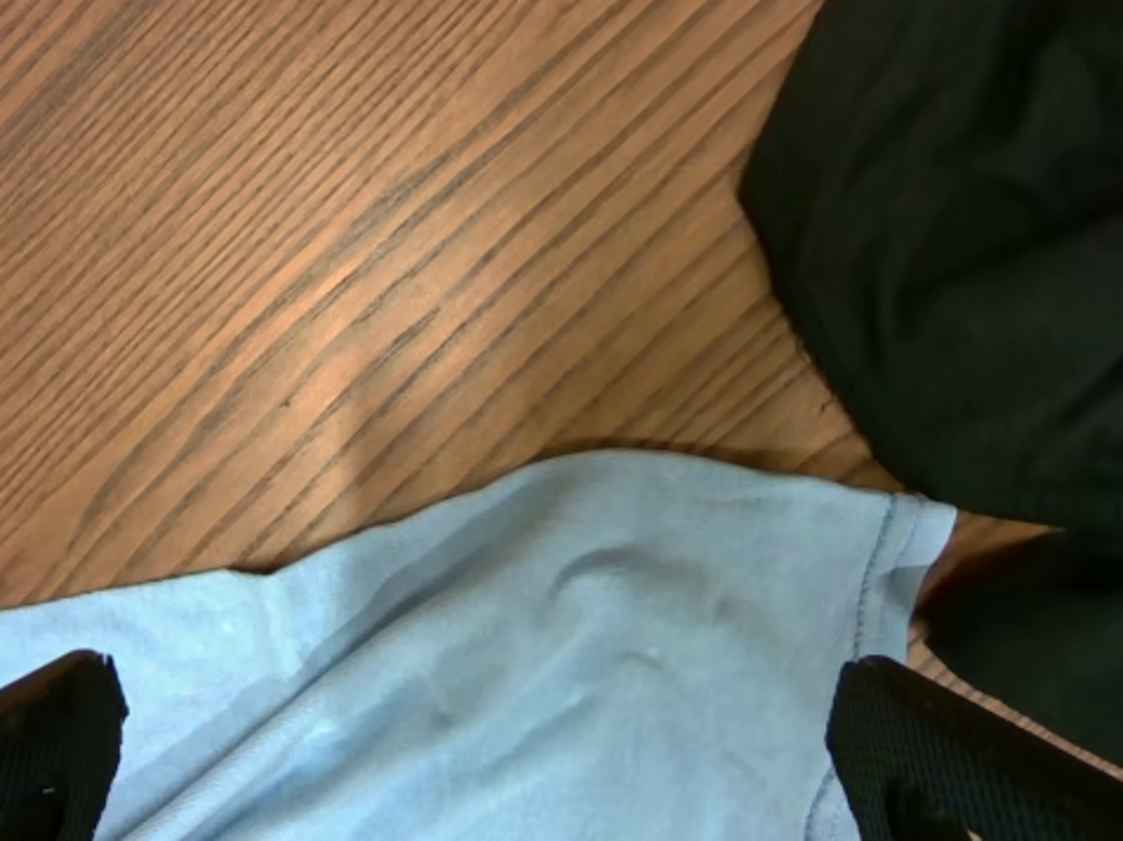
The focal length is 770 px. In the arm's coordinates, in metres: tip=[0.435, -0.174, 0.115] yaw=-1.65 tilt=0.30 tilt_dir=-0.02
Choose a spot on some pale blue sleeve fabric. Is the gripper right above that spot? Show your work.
Pale blue sleeve fabric: at (537, 665)
Where the gripper would land: (486, 484)
Offset right in the picture ≈ 0.015 m
Offset up in the picture ≈ -0.052 m
Picture right, in the arm's axes = (cos(yaw), sin(yaw)) = (cos(-1.65), sin(-1.65)) = (-0.079, -0.997)
Picture up, in the arm's axes = (-sin(yaw), cos(yaw)) = (0.997, -0.079)
Move = offset right × picture right + offset up × picture up = 0.015 × (-0.079, -0.997) + (-0.052) × (0.997, -0.079) = (-0.053, -0.011) m
Target = tip + move = (0.435, -0.174) + (-0.053, -0.011) = (0.382, -0.185) m
Distance to move = √((-0.053)² + (-0.011)²) = 0.054 m
Lined up (within 0.02 m)? 0.054 ≥ 0.02, so no
